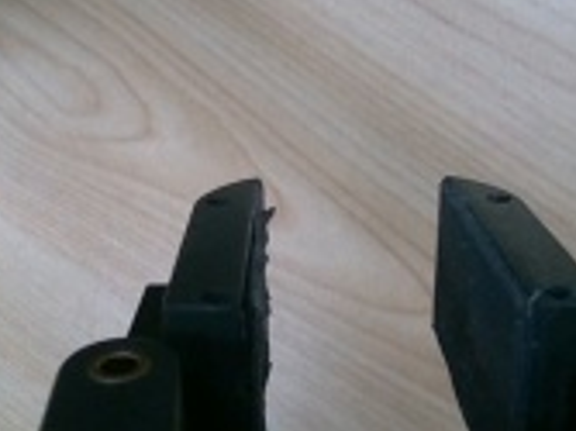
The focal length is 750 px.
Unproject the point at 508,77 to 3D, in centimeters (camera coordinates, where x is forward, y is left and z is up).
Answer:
(16.2, -4.8, 3.0)

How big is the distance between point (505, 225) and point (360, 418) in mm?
93

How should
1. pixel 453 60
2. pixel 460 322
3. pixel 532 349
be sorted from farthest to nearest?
pixel 453 60
pixel 460 322
pixel 532 349

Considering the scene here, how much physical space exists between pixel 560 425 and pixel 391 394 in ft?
0.310

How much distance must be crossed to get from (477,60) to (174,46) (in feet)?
0.224

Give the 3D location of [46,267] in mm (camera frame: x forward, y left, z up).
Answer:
(177, 57, -12)

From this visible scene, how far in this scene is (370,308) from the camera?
168mm

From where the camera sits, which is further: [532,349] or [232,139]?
[232,139]

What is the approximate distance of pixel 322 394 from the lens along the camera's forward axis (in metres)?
0.170

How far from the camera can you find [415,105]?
0.165 metres

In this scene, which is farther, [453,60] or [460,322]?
[453,60]

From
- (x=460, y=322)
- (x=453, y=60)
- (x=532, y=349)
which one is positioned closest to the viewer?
(x=532, y=349)

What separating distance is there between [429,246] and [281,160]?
3.8 cm

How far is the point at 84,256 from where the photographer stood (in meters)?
0.176

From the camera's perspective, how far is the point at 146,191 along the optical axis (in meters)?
0.174

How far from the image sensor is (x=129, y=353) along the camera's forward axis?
0.073 metres

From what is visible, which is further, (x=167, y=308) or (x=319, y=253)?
(x=319, y=253)

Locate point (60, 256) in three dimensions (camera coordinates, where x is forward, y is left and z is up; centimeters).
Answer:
(17.7, 5.3, -1.0)

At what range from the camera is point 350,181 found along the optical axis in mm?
167

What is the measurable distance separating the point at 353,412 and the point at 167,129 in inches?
3.01

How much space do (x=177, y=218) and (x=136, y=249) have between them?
0.040 feet

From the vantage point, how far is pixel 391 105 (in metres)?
0.166

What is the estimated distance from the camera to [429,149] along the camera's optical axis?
165 mm
